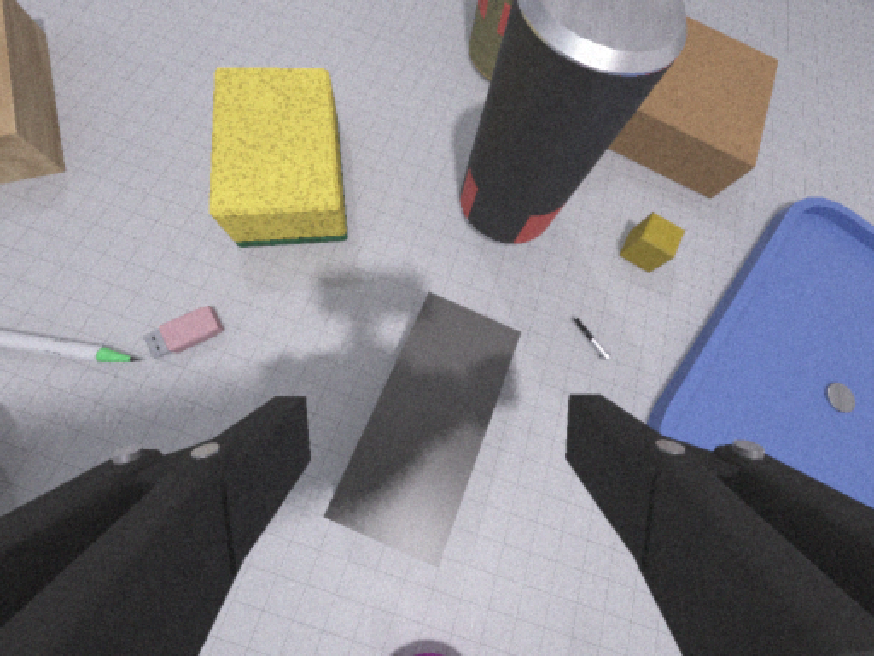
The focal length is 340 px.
How far does the TCP still need to travel forward to reach the level of the coin, in m? Use a full sentence.
The axial distance from the jaws to the coin is 0.11 metres.
remaining fingertip advance to the can located at [560, 105], in m? Use a full sentence.
Counting only the direction the gripper points, the can located at [560, 105] is ahead of the jaw tips by 0.05 metres.
What translation of the gripper, in its own frame, lands the fingertips on the pen, in m? Use a full sentence.
The end effector reaches the pen with its fingertips after moving 0.19 metres left, 0.01 metres up and 0.07 metres forward.
With 0.2 metres more along my pointing direction, would I still be short of the sponge located at [277, 158]?
No.
How far is the block located at [425, 431] from my fingertips, in m? Use a full sentence.
The distance from the fingertips to the block located at [425, 431] is 0.06 metres.
The plug: offset from the fingertips, in the hand frame, in m? Use a full sentence.
Seen from the gripper's frame, the fingertips reach the plug by moving 0.14 metres left, 0.01 metres up and 0.08 metres forward.
What lateral offset do the fingertips have to make up to be aligned with the bolt, in m? Use a full sentence.
Relative to the jaws, the side-to-side position of the bolt is 0.10 metres right.
Quick one: lateral offset from the jaws to the coin, in m? Use a full sentence.
The TCP must translate sideways to align with the coin, by 0.26 metres right.
